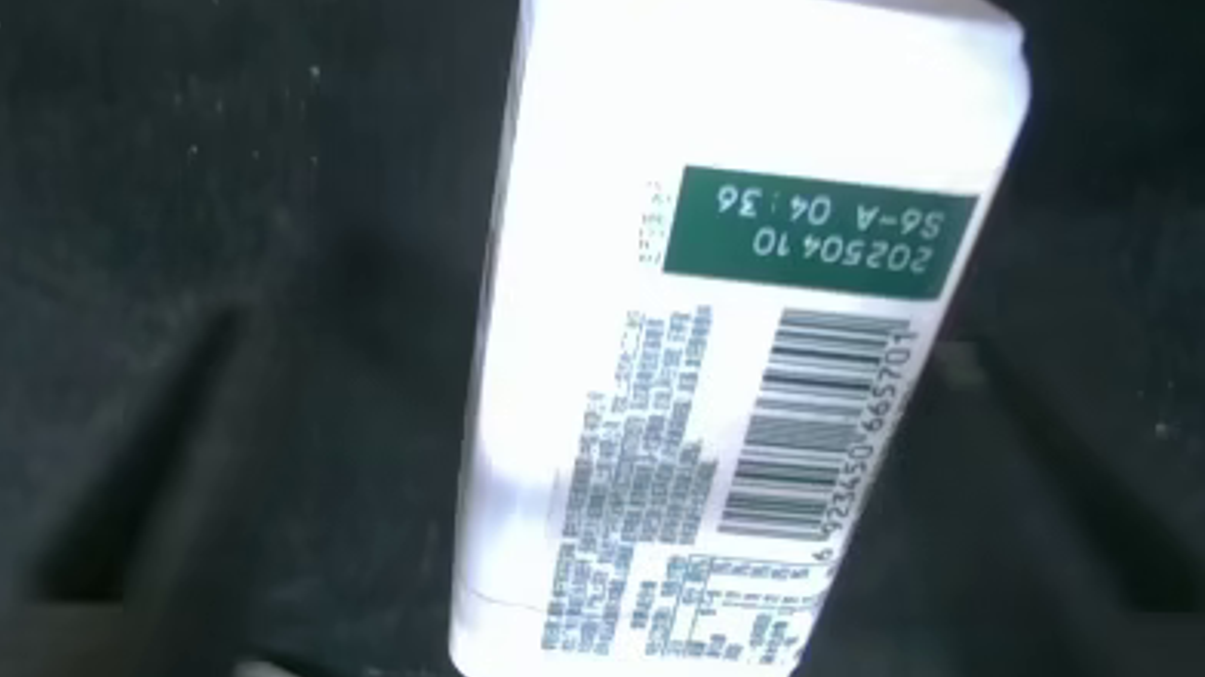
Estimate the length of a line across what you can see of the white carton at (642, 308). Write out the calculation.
True size ≈ 4.0 cm
Edges: (483, 286), (933, 350)
Apparent size = √((933 − 483)² + (350 − 286)²) = 455 px
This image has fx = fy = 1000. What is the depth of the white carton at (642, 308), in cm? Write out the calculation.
Depth = focal length × true size ÷ apparent size = 1000 × 4.0 ÷ 455 = 8.8 cm
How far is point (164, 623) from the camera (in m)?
0.078
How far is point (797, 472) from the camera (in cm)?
9.5
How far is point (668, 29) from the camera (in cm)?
7.3
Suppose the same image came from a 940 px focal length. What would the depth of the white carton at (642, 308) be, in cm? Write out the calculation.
Depth = focal length × true size ÷ apparent size = 940 × 4.0 ÷ 455 = 8.3 cm
